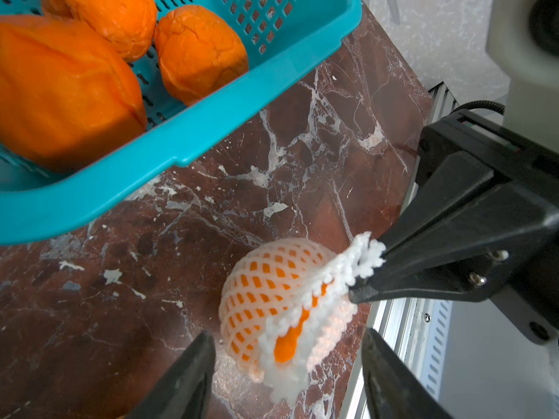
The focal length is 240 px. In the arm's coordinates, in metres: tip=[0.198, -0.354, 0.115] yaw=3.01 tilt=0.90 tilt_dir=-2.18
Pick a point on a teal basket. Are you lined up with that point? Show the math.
Teal basket: pixel (15, 203)
Going straight down, the gripper lands at: (283, 339)
Gap right in the image ≈ -0.087 m
Gap up in the image ≈ 0.041 m
Image right, in the arm's axes = (cos(yaw), sin(yaw)) = (cos(3.01), sin(3.01)) = (-0.991, 0.131)
Image up, in the arm's axes = (-sin(yaw), cos(yaw)) = (-0.131, -0.991)
Move = gap right × image right + gap up × image up = -0.087 × (-0.991, 0.131) + 0.041 × (-0.131, -0.991) = (0.081, -0.052) m
Goal = tip + move = (0.198, -0.354) + (0.081, -0.052) = (0.279, -0.406) m
Length of the move = √(0.081² + (-0.052)²) = 0.096 m
Lined up (within 0.02 m)? 0.096 ≥ 0.02, so no
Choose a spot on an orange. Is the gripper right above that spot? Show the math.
Orange: pixel (203, 60)
Going straight down, the gripper lands at: (283, 339)
Gap right in the image ≈ -0.039 m
Gap up in the image ≈ 0.152 m
Image right, in the arm's axes = (cos(yaw), sin(yaw)) = (cos(3.01), sin(3.01)) = (-0.991, 0.131)
Image up, in the arm's axes = (-sin(yaw), cos(yaw)) = (-0.131, -0.991)
Move = gap right × image right + gap up × image up = -0.039 × (-0.991, 0.131) + 0.152 × (-0.131, -0.991) = (0.019, -0.156) m
Goal = tip + move = (0.198, -0.354) + (0.019, -0.156) = (0.217, -0.510) m
Length of the move = √(0.019² + (-0.156)²) = 0.157 m
Lined up (within 0.02 m)? 0.157 ≥ 0.02, so no
